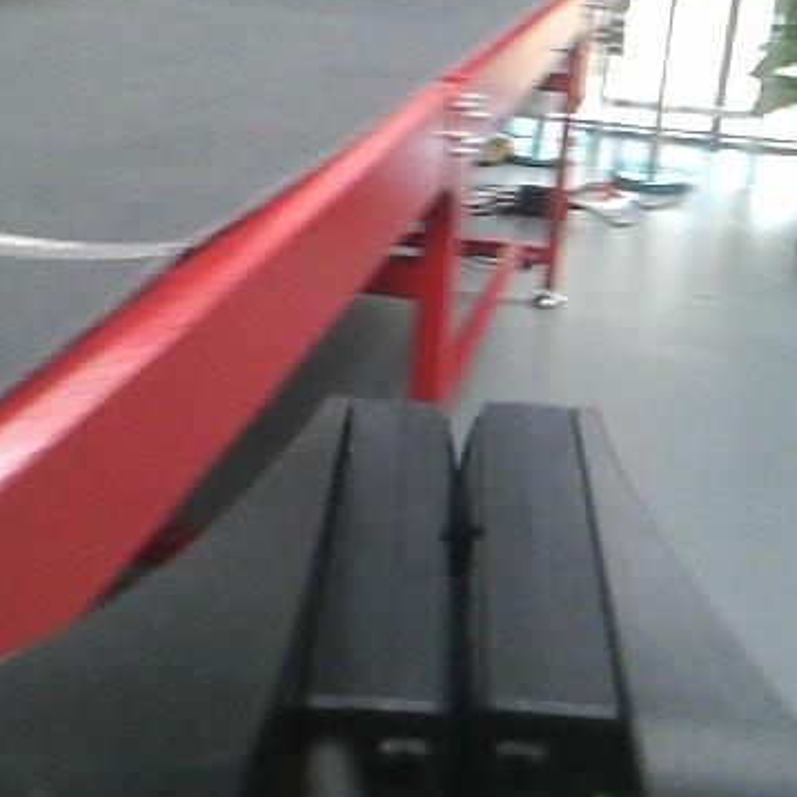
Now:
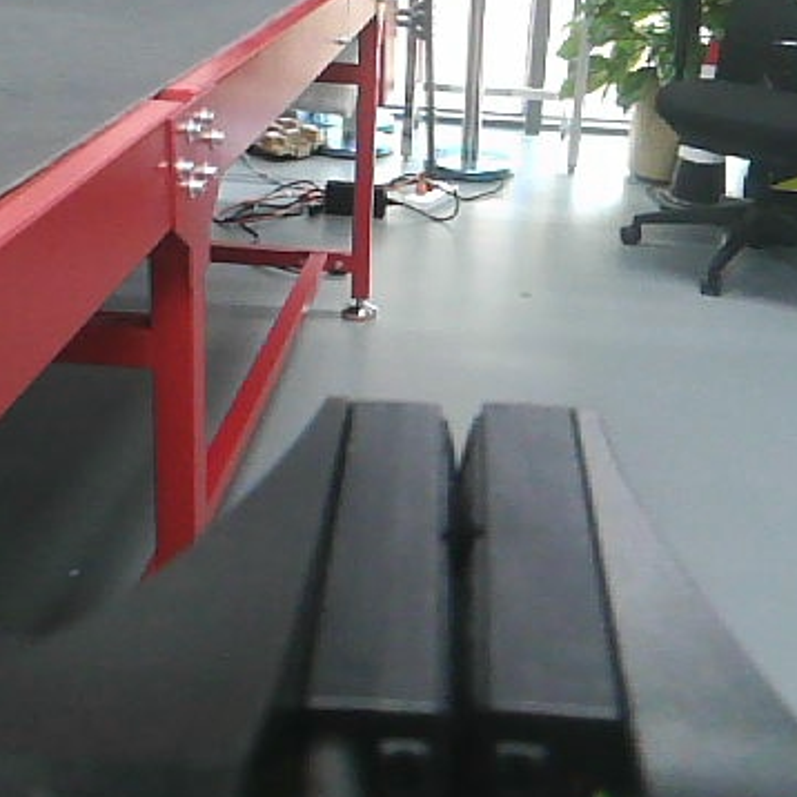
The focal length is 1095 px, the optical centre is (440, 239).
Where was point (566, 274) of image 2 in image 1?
[741, 287]
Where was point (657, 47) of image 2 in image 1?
out of view
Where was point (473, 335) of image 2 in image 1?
[645, 336]
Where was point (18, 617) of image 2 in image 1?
hidden
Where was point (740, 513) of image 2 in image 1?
out of view
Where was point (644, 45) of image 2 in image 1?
out of view
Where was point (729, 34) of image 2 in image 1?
out of view
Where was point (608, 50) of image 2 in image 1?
out of view
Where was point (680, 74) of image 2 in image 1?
out of view
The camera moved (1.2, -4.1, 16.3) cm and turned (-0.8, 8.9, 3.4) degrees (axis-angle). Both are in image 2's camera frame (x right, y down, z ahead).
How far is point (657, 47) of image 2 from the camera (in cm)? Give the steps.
Match in image 1: out of view, so can't triangulate
Depth by eye ~ 343.4 cm
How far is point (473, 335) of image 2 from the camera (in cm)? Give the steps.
Match in image 1: (645, 336)
Lens distortion: small
Without the rotation = (645, 336) rotated by (0.8, -8.9, -3.4) degrees = (477, 312)
Shift in y = 312 - 335 = -23 px
Pixels from centre = 312 - 239 = 73 px
Depth = (focal length * move down - pixels from centre * move ahead) / shift = (1095 * (-4.1) - 73 * 16.3) / (-23) = (-4489.5 - 1189.9) / (-23) = -5679.4 / (-23) = 246.9 cm
